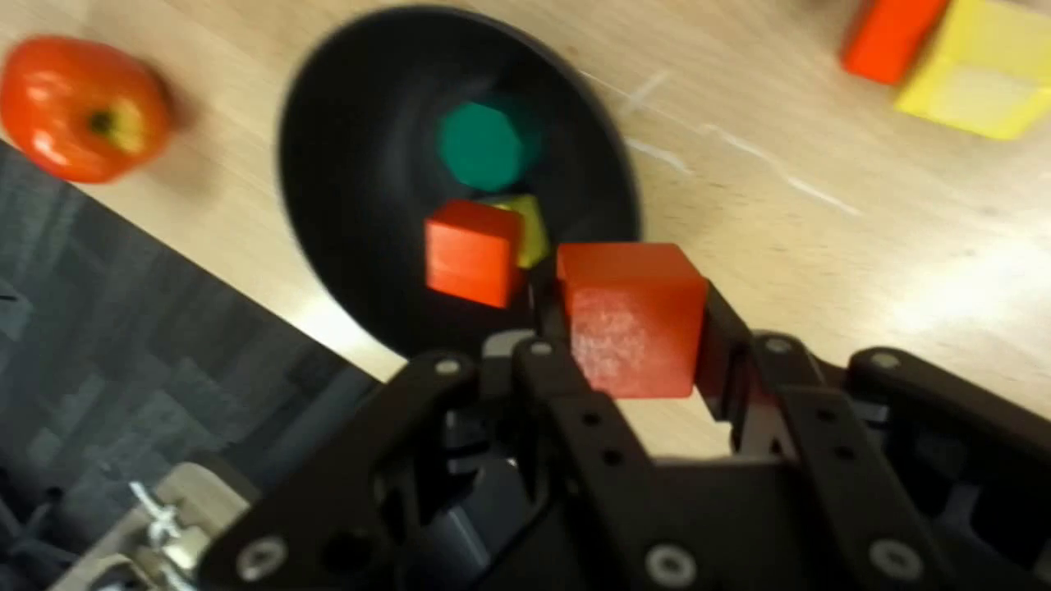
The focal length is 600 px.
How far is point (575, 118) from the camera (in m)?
0.28
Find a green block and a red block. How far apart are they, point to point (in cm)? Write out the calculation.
Green block: at (481, 145), depth ~ 26.6 cm
Red block: at (472, 254), depth ~ 26.1 cm
Gap across the image ~ 4.8 cm
Depth gap = 26.6 - 26.1 = 0.5 cm
Straight-line distance = sqrt(gap across the image**2 + depth gap**2) = sqrt(4.8**2 + 0.5**2) = 4.8 cm
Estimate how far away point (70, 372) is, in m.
2.28
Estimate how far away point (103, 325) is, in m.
2.06
